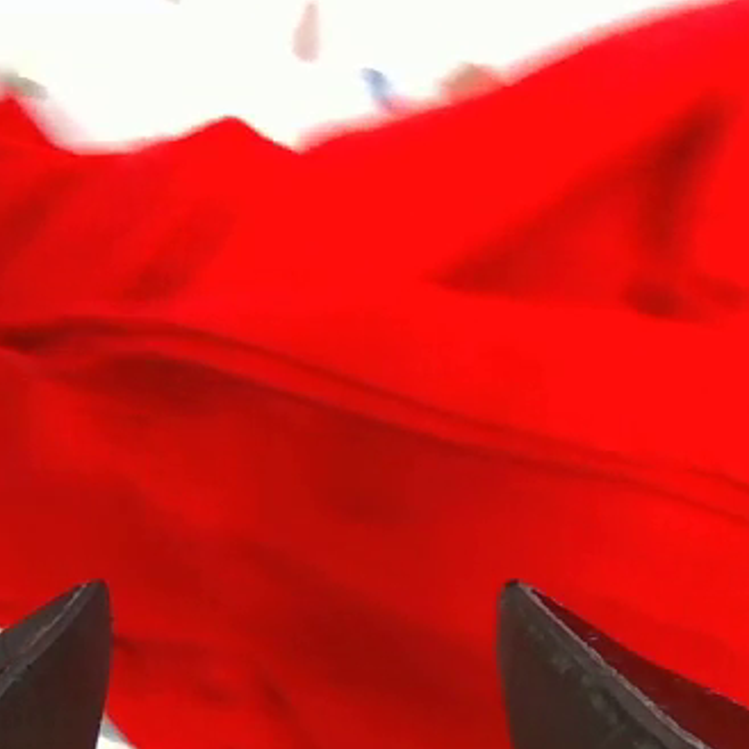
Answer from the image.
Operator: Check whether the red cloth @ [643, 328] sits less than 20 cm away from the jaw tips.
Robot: Yes.
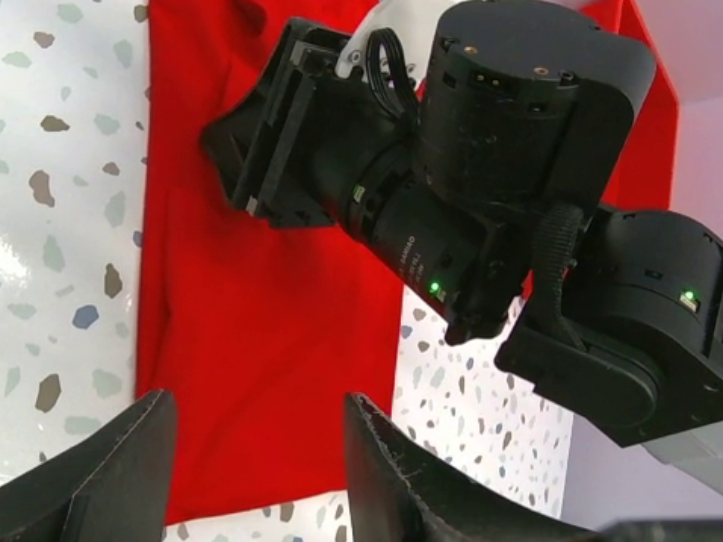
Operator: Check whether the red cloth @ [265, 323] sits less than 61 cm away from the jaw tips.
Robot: Yes.
